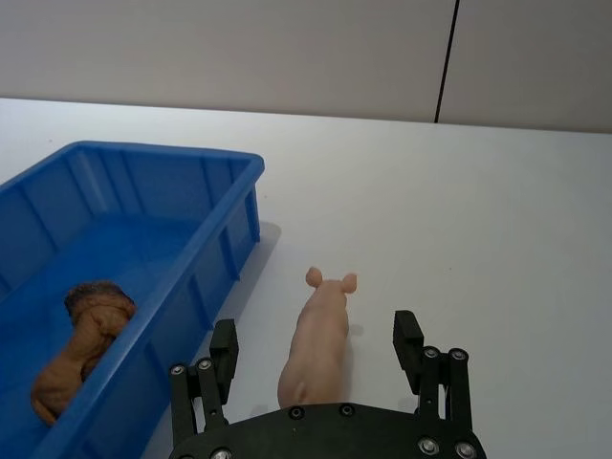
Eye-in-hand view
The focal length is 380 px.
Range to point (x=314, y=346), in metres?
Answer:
0.180 m from the camera.
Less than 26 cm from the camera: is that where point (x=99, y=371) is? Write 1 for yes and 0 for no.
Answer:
1
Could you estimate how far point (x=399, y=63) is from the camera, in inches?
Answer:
Roughly 19.0 in from the viewpoint.
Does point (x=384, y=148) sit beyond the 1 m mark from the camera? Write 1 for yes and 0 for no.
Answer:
0
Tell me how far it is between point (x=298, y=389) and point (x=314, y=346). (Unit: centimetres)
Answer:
My estimate is 2.2 cm.
